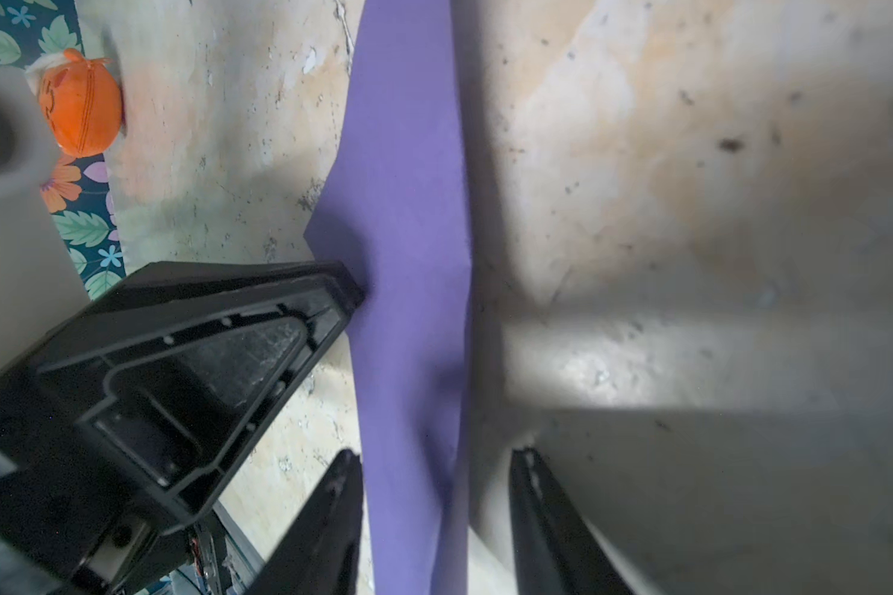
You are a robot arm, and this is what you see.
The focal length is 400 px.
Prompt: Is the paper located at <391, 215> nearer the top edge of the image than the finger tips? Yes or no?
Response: Yes.

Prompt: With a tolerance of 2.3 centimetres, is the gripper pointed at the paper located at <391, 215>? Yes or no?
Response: No.

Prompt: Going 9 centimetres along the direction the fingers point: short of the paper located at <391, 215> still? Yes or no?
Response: No.

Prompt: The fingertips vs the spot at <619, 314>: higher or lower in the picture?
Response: Lower.

